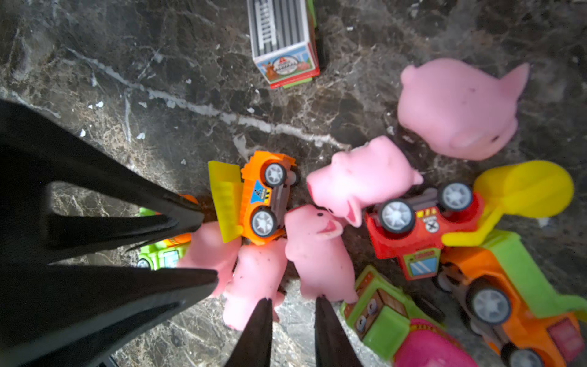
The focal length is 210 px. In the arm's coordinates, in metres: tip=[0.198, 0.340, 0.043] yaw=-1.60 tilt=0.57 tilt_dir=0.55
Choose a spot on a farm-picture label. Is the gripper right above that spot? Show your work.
Farm-picture label: pixel (283, 68)
Spot straight below the gripper: (308, 278)
Gap right in the picture ~ -0.005 m
Gap up in the picture ~ 0.104 m
Picture right, in the arm's axes = (cos(yaw), sin(yaw)) = (cos(-1.60), sin(-1.60)) = (-0.029, -1.000)
Picture up, in the arm's axes = (-sin(yaw), cos(yaw)) = (1.000, -0.029)
Move = gap right * picture right + gap up * picture up = -0.005 * (-0.029, -1.000) + 0.104 * (1.000, -0.029) = (0.104, 0.002) m
Target = tip + move = (0.198, 0.340) + (0.104, 0.002) = (0.302, 0.342) m
Length of the move = sqrt(0.104**2 + 0.002**2) = 0.104 m
Lined up (within 0.02 m)? 0.104 >= 0.02, so no
